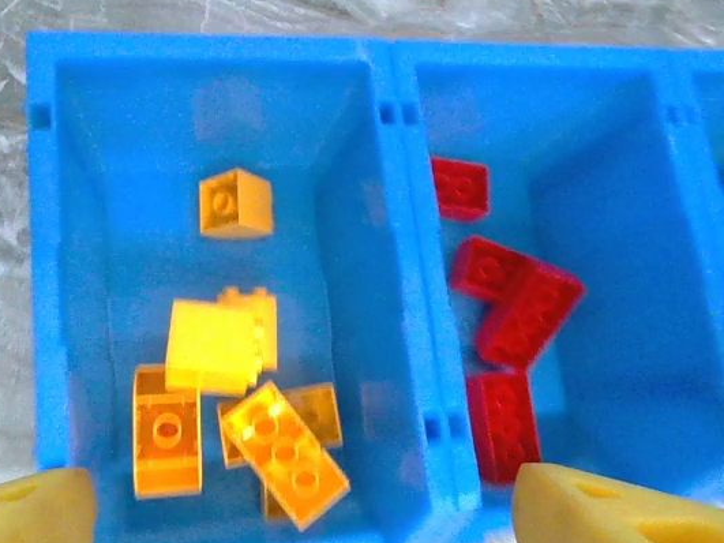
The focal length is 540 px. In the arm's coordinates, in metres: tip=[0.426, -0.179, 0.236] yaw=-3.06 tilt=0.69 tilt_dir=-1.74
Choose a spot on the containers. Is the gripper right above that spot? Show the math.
Containers: at (411, 240)
Where the gripper would land: (227, 443)
Gap right in the picture: about 0.067 m
Gap up in the picture: about 0.085 m
Picture right, in the arm's axes = (cos(yaw), sin(yaw)) = (cos(-3.06), sin(-3.06)) = (-0.997, -0.082)
Picture up, in the arm's axes = (-sin(yaw), cos(yaw)) = (0.082, -0.997)
Move = gap right * picture right + gap up * picture up = 0.067 * (-0.997, -0.082) + 0.085 * (0.082, -0.997) = (-0.060, -0.090) m
Target = tip + move = (0.426, -0.179) + (-0.060, -0.090) = (0.366, -0.269) m
Length of the move = sqrt((-0.060)^2 + (-0.090)^2) = 0.108 m
Lined up (within 0.02 m)? 0.108 >= 0.02, so no
